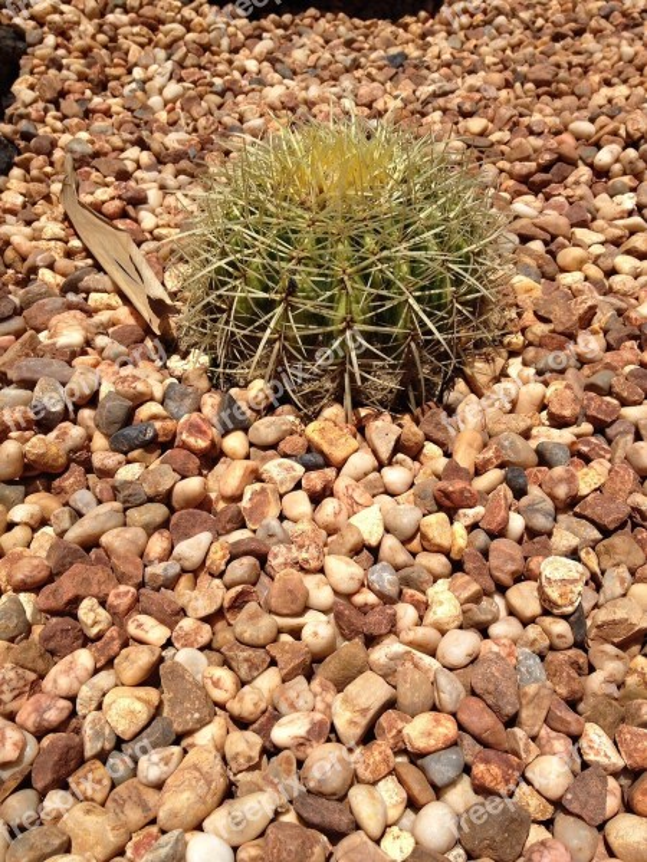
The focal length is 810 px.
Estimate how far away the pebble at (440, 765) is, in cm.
41.7
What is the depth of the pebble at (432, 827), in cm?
39.8
